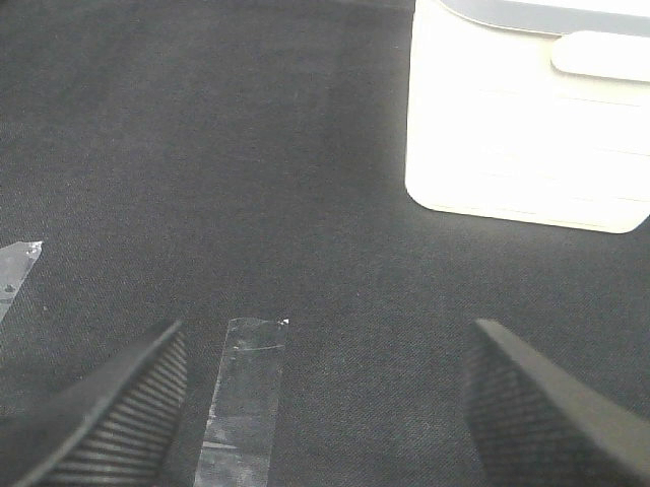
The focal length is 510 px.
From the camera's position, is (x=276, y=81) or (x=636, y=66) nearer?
(x=636, y=66)

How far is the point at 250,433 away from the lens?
0.34m

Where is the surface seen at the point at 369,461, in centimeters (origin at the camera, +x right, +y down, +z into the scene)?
(2.8, 15.3, 33.2)

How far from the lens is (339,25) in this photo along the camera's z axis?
2.158 feet

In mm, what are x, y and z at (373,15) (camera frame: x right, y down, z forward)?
(64, -279, 676)

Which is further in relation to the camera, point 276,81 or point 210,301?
point 276,81

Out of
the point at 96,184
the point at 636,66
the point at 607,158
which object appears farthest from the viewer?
the point at 96,184

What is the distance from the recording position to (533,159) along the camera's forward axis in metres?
0.39

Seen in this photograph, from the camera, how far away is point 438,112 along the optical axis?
1.221 feet

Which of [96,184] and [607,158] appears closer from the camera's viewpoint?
[607,158]

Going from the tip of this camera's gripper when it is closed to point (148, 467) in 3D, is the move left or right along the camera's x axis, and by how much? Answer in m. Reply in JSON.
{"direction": "left", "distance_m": 0.034}

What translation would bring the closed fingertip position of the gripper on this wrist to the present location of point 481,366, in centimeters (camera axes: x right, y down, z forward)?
(3.4, -0.1, -1.0)

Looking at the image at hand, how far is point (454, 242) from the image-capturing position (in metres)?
0.45

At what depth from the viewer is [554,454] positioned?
0.266 feet

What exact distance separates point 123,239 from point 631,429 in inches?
16.48

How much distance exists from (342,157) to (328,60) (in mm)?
167

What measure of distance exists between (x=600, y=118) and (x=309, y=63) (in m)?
0.35

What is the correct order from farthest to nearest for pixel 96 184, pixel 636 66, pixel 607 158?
pixel 96 184 > pixel 607 158 > pixel 636 66

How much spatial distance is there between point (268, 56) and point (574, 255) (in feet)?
1.31

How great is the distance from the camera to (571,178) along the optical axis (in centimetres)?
39.9

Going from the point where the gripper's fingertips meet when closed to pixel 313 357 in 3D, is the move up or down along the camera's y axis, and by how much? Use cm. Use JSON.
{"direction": "down", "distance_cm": 6.6}

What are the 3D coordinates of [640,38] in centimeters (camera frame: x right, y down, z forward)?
(18.1, -10.8, 29.4)

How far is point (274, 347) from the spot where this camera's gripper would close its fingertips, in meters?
0.27

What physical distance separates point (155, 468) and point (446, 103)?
0.32 meters

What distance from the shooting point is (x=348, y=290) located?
41.1 centimetres

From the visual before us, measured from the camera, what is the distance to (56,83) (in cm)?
56.1

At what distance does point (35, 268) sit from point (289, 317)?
21.0cm
